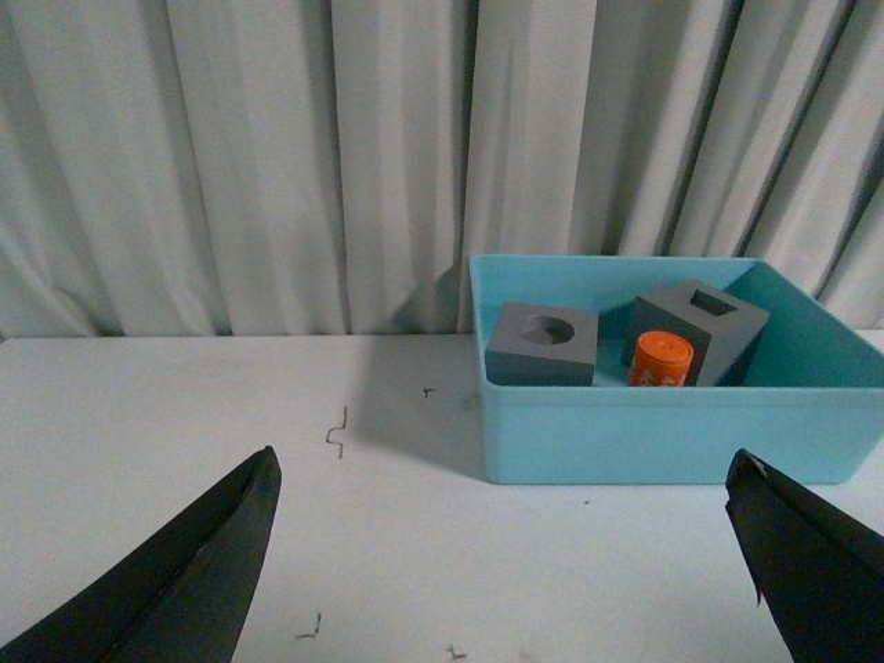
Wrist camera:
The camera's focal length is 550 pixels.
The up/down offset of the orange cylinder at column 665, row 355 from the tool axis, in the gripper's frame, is 16.6 centimeters down.
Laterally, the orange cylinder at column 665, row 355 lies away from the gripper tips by 17.3 centimeters to the right.
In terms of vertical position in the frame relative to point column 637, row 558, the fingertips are further up.
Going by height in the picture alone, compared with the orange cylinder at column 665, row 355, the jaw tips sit lower.
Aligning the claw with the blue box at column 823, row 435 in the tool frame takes 27.6 centimeters to the right and 19.6 centimeters down.
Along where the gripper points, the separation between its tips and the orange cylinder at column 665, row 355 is 30.3 centimeters.
